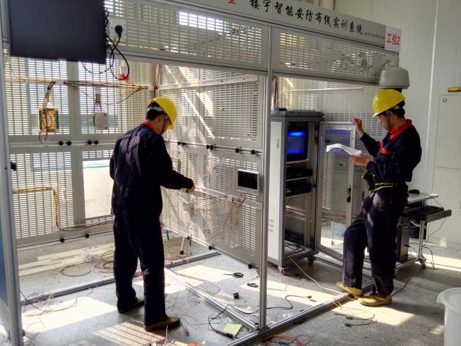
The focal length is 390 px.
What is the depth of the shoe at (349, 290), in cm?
342.0
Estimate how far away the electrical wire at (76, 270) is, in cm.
399.8
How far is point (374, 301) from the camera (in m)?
3.263
